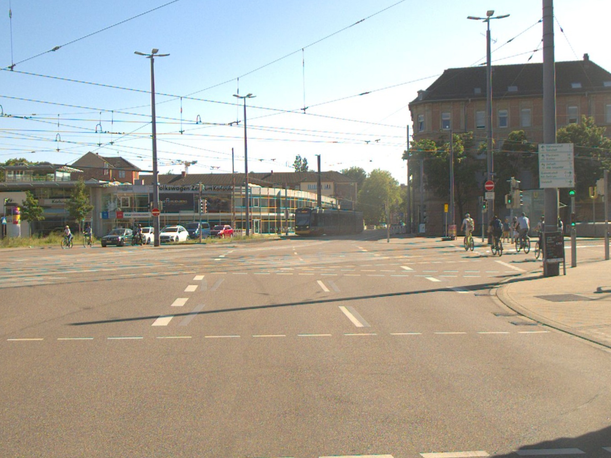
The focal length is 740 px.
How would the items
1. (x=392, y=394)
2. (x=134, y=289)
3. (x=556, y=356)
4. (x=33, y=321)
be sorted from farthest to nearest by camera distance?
1. (x=134, y=289)
2. (x=33, y=321)
3. (x=556, y=356)
4. (x=392, y=394)

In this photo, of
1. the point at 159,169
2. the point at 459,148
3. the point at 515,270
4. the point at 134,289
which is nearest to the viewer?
the point at 134,289

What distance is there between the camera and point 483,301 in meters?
16.0

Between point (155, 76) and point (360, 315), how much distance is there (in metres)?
44.4

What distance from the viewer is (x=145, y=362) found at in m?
8.52

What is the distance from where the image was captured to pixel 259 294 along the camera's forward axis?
16.8m

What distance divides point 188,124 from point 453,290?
1517 centimetres

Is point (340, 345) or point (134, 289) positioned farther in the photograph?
point (134, 289)

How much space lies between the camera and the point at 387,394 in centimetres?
699

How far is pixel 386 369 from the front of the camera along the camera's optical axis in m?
8.24

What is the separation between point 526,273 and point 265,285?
889 centimetres

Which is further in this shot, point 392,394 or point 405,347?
point 405,347

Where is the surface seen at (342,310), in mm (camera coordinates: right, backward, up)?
(694, -14114, -1482)

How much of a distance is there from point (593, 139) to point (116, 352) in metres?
77.8

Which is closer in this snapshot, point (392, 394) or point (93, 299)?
point (392, 394)

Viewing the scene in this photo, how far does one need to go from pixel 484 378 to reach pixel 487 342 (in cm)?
254

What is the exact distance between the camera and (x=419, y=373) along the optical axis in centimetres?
797

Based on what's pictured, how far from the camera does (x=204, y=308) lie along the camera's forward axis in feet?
46.4

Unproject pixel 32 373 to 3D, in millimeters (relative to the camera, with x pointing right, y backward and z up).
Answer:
(-2932, -7756, -1479)

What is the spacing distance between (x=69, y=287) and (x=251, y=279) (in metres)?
5.03

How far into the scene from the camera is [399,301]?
15.7 m

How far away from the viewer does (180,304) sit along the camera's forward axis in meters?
15.0

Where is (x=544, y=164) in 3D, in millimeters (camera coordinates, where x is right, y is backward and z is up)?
(7097, -22374, 1842)
